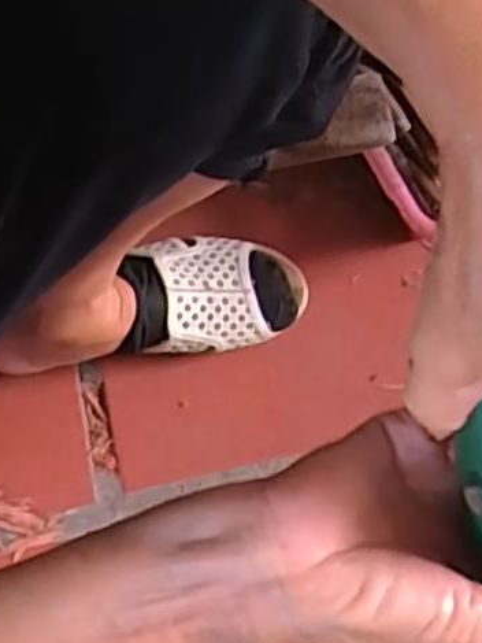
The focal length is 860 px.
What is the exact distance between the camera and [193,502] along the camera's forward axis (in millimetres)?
319

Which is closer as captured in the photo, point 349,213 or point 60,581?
point 60,581

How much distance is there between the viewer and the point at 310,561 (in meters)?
0.304

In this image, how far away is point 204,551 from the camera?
30.9 centimetres

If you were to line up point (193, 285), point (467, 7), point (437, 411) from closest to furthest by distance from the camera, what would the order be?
1. point (467, 7)
2. point (437, 411)
3. point (193, 285)

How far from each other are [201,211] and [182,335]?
0.465ft

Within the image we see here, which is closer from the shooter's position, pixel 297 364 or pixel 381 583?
pixel 381 583

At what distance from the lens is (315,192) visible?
0.705 meters

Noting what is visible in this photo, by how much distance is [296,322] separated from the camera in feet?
2.201

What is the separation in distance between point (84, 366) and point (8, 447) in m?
0.076

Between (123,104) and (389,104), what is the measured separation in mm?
293

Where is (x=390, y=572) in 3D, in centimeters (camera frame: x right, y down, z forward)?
(5.2, 8.5, 30.9)

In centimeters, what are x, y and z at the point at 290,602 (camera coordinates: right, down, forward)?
(1.7, 9.3, 30.4)

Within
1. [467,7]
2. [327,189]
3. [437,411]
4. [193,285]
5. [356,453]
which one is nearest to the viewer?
[467,7]

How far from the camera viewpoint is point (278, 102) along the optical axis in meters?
0.319

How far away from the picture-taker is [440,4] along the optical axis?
0.215 meters

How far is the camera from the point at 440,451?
35.0 cm

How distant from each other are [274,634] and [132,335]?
1.050 feet

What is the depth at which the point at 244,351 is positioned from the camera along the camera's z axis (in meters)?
0.661

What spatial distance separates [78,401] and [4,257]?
26.8 cm

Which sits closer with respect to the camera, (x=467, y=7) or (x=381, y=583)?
(x=467, y=7)

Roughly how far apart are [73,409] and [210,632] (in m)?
0.356

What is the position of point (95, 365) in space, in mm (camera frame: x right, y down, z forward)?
(-108, 31, 652)
